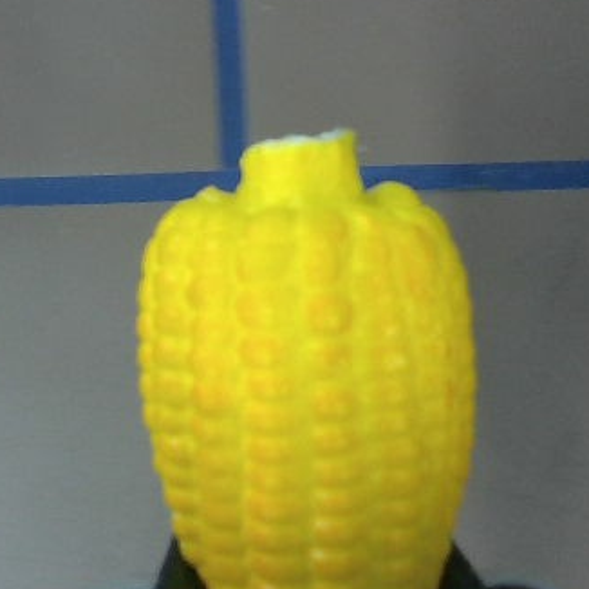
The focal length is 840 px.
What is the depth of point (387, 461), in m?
0.108
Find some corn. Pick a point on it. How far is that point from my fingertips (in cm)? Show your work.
Where the fingertips would meet: pixel (302, 537), depth ≈ 16.0 cm
Corn: pixel (306, 336), depth ≈ 10.6 cm
Ahead = object depth − fingertip depth = 10.6 − 16.0 = -5.4 cm
Right of the fingertips ≈ -0.4 cm
Down from the fingertips ≈ -4.5 cm
Distance = √(ahead² + right² + down²) = √((-5.4)² + (-0.4)² + (-4.5)²) = 7.0 cm
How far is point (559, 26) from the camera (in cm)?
28.7
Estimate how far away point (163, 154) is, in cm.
29.0
